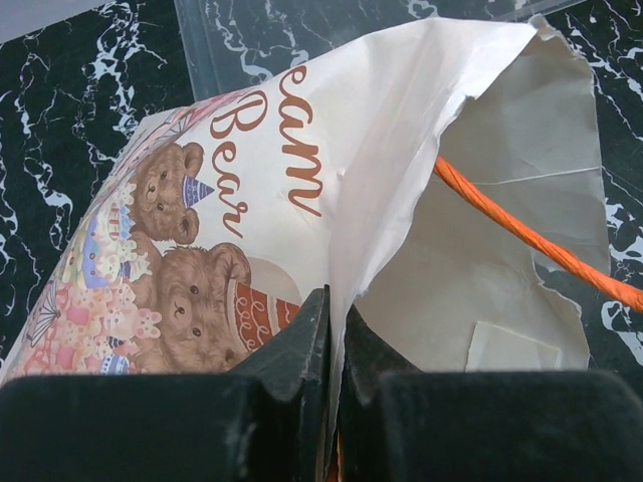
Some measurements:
Between point 159,453 and point 433,77, which is at greater depth?
[A] point 433,77 [B] point 159,453
[A]
Taking point 242,324 as the reference, how far behind it is point 630,157 in depth?
[A] 10.4 centimeters [B] 26.6 centimeters [C] 6.5 centimeters [D] 16.6 centimeters
[D]
What is the depth value of point 92,45?
[A] 47.5 centimeters [B] 78.1 centimeters
[A]
Say the depth of point 274,240.
[A] 15.3 centimeters [B] 10.4 centimeters
[A]
What's the distance from my viewpoint to point 294,133?
[A] 15.2 centimeters [B] 9.9 centimeters [C] 6.5 centimeters [D] 4.2 centimeters
[A]
If you stretched a string from point 294,133 straight to point 630,157, how long would it be?
[A] 16.8 centimeters [B] 30.6 centimeters
[B]
